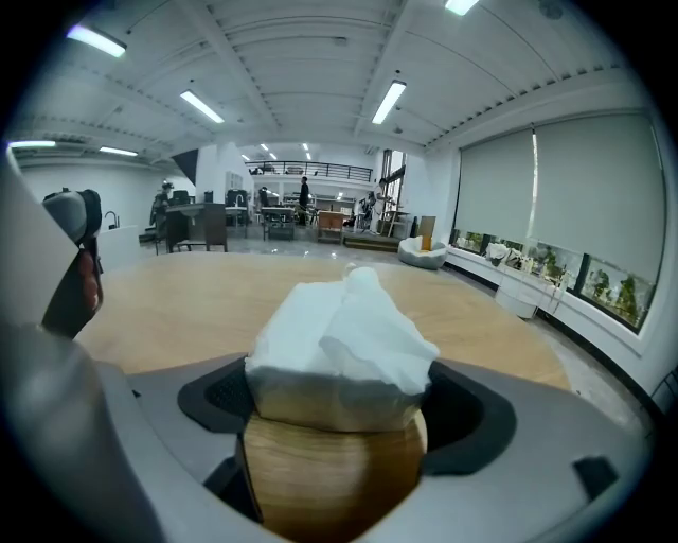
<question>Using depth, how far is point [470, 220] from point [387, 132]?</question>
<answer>2.77 meters</answer>
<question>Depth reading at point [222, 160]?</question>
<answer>3.22 meters</answer>
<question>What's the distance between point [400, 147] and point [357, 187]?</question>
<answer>2.04 meters</answer>
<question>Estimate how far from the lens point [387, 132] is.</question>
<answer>2.94 meters</answer>
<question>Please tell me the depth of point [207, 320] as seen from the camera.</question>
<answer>0.14 meters</answer>
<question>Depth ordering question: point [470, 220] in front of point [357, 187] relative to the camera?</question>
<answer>yes</answer>
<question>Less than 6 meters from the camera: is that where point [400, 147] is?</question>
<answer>yes</answer>
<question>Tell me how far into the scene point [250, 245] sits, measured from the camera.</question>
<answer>2.94 meters</answer>
